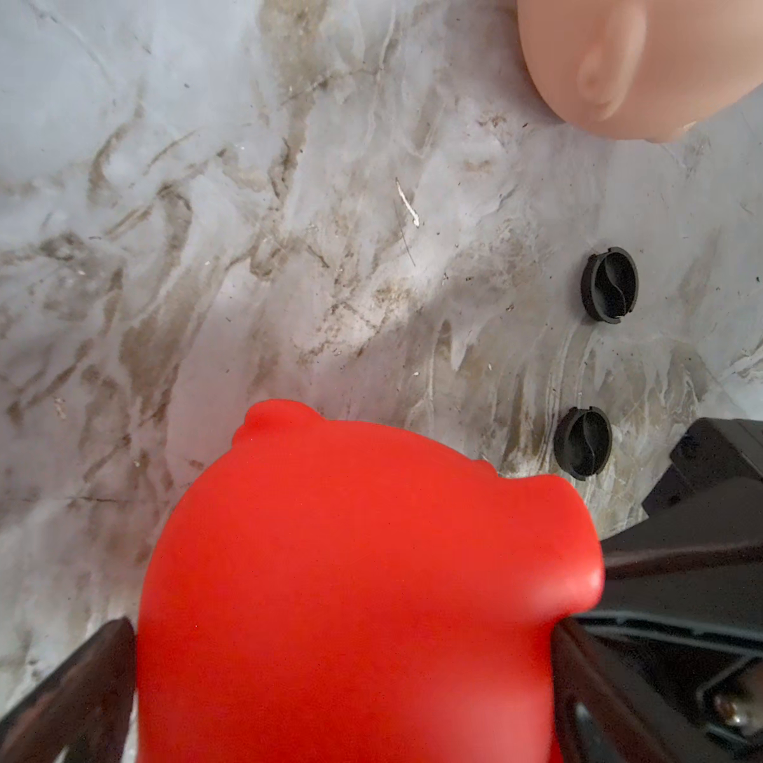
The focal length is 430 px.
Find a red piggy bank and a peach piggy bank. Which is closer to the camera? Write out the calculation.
Red piggy bank: pixel (365, 578), depth: about 8.1 cm
Peach piggy bank: pixel (636, 67), depth: about 13.9 cm
Compare the depths: 8.1 < 13.9
Closer: red piggy bank
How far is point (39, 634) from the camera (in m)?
0.14
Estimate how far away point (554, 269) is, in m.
0.21
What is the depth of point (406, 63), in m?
0.17
